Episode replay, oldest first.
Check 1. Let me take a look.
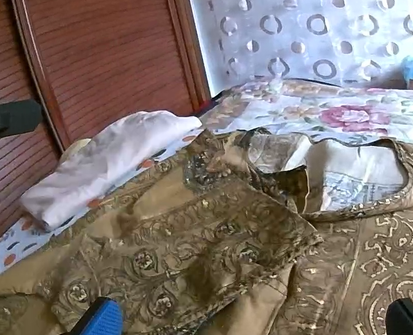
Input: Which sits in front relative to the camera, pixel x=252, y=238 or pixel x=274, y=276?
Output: pixel x=274, y=276
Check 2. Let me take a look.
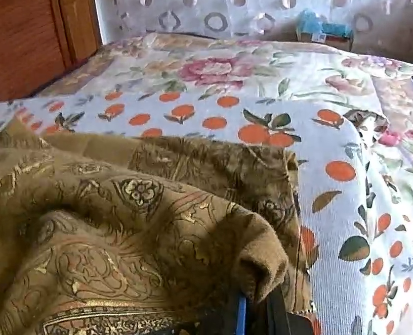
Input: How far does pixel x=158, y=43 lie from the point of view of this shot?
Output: roughly 138.4 cm
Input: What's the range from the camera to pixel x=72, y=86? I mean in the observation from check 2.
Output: roughly 114.2 cm
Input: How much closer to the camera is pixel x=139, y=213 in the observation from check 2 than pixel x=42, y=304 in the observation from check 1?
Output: 8.3 cm
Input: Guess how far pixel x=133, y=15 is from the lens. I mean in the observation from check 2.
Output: roughly 197.2 cm
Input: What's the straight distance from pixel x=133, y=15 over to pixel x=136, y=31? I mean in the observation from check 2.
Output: roughly 12.7 cm
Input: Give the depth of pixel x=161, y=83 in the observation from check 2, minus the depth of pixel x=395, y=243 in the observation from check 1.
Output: 92.4 cm
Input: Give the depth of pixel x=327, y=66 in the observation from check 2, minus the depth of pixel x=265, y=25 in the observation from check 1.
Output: -80.7 cm
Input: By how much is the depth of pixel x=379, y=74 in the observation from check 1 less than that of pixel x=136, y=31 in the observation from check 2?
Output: 35.9 cm
